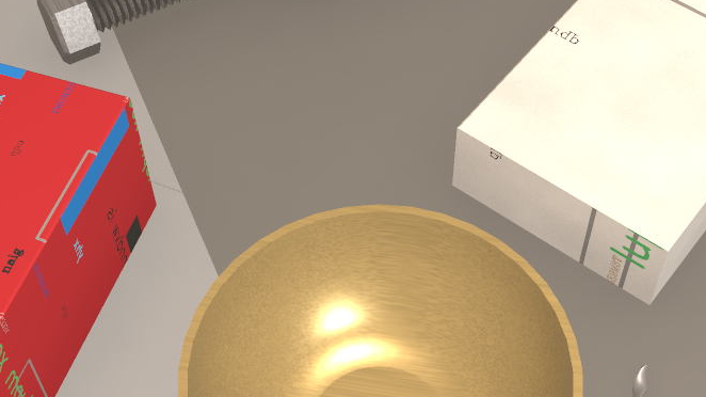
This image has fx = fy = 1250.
Compute the depth of the spot at column 226, row 352 in camera coordinates. (Unit: cm) Number only.

42.3

Compute the depth of the spot at column 51, row 80 in camera coordinates. (Unit: cm) Number only.

44.2

Compute the depth of the spot at column 522, row 63 in camera coordinates. (Unit: cm) Number only.

48.2

Compute the depth of the spot at column 320, row 159 in camera coordinates. (Unit: cm) Number only.

50.4

Compute the depth of the spot at column 597, row 219 in camera coordinates. (Unit: cm) Number only.

44.6

Compute the depth of the spot at column 106, row 156 in camera coordinates. (Unit: cm) Number only.

43.1

What depth would a depth sensor at the camera report for the spot at column 12, row 382 in cm? Number only.

40.6

how far the spot at column 51, row 80 from the spot at column 12, row 382
(Unit: cm) Number only.

10.7

